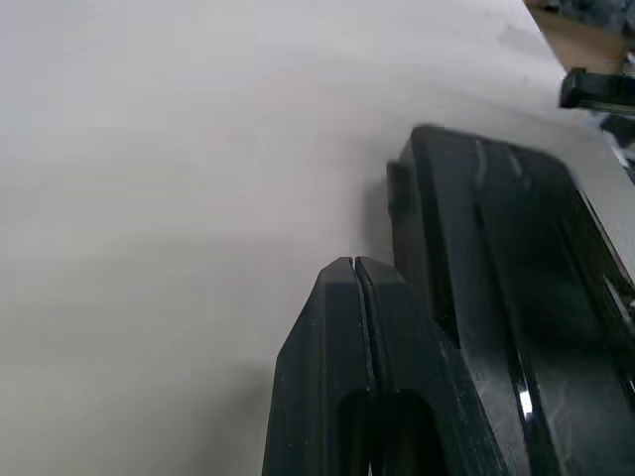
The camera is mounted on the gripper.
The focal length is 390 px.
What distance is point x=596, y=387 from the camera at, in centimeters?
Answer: 11 cm
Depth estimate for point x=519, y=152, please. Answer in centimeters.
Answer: 17 cm
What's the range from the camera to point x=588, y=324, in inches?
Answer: 5 in
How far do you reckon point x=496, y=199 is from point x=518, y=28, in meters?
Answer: 0.34 m
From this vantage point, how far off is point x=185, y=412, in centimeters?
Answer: 10 cm
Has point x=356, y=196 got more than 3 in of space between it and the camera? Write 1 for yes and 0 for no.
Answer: 1
